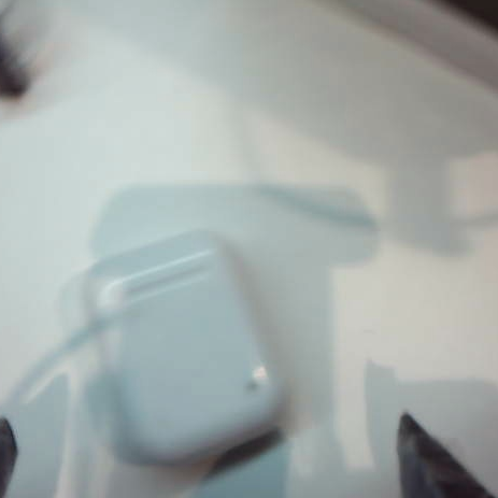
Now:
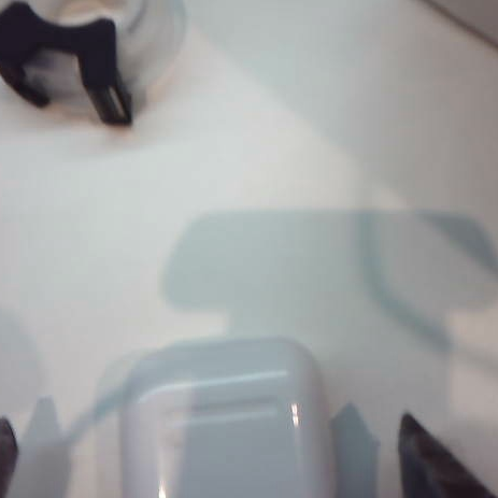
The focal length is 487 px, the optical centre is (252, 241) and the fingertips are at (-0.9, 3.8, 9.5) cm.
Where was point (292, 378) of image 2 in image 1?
[214, 252]
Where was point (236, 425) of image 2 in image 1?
[179, 292]
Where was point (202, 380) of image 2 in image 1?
[144, 270]
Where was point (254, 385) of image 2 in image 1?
[186, 263]
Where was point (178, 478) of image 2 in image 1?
[144, 338]
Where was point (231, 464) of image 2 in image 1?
[182, 319]
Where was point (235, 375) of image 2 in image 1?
[169, 260]
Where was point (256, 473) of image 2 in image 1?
[202, 321]
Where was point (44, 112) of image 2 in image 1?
out of view
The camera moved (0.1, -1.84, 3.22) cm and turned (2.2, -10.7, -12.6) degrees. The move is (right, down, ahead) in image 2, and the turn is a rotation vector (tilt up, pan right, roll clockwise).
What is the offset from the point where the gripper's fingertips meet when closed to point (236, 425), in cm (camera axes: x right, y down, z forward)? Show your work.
In image 1: (179, 292)
Lens distortion: small
Without the rotation = (179, 292) rotated by (-2.2, 10.7, 12.6) degrees = (258, 303)
Disparity in y = 303 - 425 = -122 px
Pixels from centre = 303 - 241 = 62 px
Depth = (focal length * move down - pixels from centre * move ahead) / disparity = (487 * (-1.84) - 62 * 3.22) / (-122) = (-896.08 - 199.64) / (-122) = -1095.72 / (-122) = 9.0 cm
Right of the camera = (x - centre x) * depth / focal length = (236 - 252) * 9.0 / 487 = -0.3 cm
Down from the camera = (y - centre y) * depth / focal length = (425 - 241) * 9.0 / 487 = 3.4 cm
From the fingertips = (right, down, depth) - fingertips = (-0.3, 3.4, 9.0) - (-0.9, 3.8, 9.5) = (0.6, -0.4, -0.5) cm
Between the fingers? yes
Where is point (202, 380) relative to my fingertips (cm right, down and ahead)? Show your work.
In image 1: (144, 270)
Lens distortion: small
Without the rotation = (144, 270) rotated by (-2.2, 10.7, 12.6) degrees = (230, 274)
Disparity in y = 274 - 380 = -106 px
Pixels from centre = 274 - 241 = 33 px
Depth = (focal length * move down - pixels from centre * move ahead) / disparity = (487 * (-1.84) - 33 * 3.22) / (-106) = (-896.08 - 106.26) / (-106) = -1002.34 / (-106) = 9.5 cm
Right of the camera = (x - centre x) * depth / focal length = (202 - 252) * 9.5 / 487 = -1.0 cm
Down from the camera = (y - centre y) * depth / focal length = (380 - 241) * 9.5 / 487 = 2.7 cm
From the fingertips = (right, down, depth) - fingertips = (-1.0, 2.7, 9.5) - (-0.9, 3.8, 9.5) = (-0.1, -1.1, 0.0) cm
Between the fingers? yes
